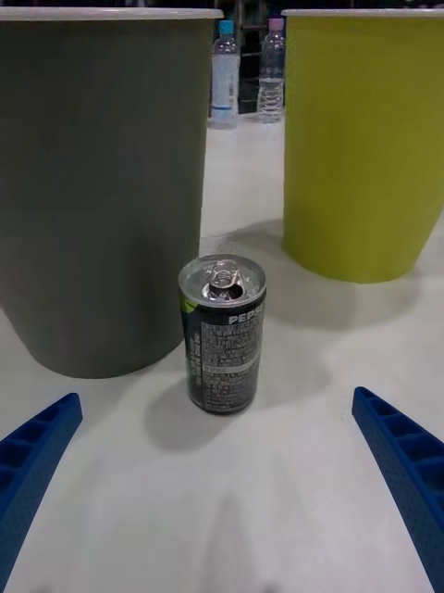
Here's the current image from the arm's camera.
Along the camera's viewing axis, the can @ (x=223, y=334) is twenty-one centimetres out.
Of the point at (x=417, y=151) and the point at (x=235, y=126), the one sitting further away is the point at (x=235, y=126).
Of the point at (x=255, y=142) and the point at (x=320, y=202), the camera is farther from the point at (x=255, y=142).
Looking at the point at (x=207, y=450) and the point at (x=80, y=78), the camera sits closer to the point at (x=80, y=78).
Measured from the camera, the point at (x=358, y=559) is nineteen centimetres away.
